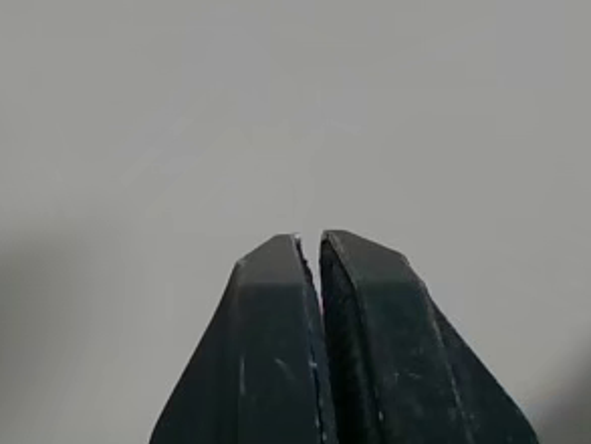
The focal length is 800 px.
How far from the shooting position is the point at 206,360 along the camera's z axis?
0.074 meters

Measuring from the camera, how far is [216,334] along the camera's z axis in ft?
0.250

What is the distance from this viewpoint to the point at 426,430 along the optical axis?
0.064 m

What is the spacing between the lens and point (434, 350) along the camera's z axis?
0.072 m

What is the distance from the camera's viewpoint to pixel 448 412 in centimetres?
6.6

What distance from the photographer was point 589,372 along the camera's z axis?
0.193 m

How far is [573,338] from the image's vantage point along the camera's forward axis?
197 millimetres

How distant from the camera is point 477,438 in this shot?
65mm
